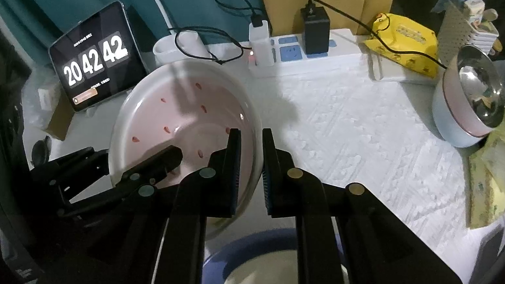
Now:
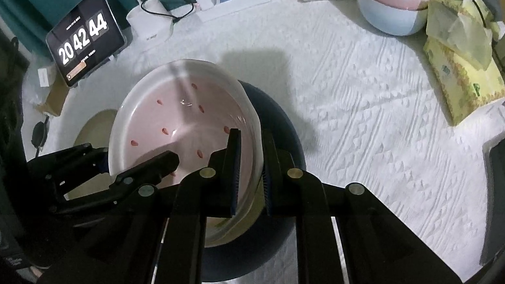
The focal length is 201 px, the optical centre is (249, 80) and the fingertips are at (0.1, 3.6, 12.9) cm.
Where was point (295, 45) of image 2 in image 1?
[367, 144]
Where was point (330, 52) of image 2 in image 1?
[398, 157]
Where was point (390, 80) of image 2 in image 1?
[439, 190]
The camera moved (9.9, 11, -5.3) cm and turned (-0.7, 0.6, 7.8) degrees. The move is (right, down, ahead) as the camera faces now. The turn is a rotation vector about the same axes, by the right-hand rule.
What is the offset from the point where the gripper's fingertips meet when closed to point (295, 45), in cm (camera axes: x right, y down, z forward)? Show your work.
Same point in image 1: (367, 144)
Lens distortion: too large to triangulate
Depth by eye ≈ 28.1 cm
Right of the camera ≈ 6.6 cm
Down from the camera ≈ -5.0 cm
Offset = (right, down, depth) - fingertips = (6.6, -5.0, 28.1) - (0.1, 3.6, 12.9) = (6.5, -8.6, 15.2) cm
Would closing now pinch that exact spot? no
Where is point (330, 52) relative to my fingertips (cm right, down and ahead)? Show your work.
Same point in image 1: (398, 157)
Lens distortion: too large to triangulate
Depth by eye ≈ 25.4 cm
Right of the camera ≈ 11.0 cm
Down from the camera ≈ -3.9 cm
Offset = (right, down, depth) - fingertips = (11.0, -3.9, 25.4) - (0.1, 3.6, 12.9) = (10.9, -7.5, 12.5) cm
Would closing now pinch that exact spot? no
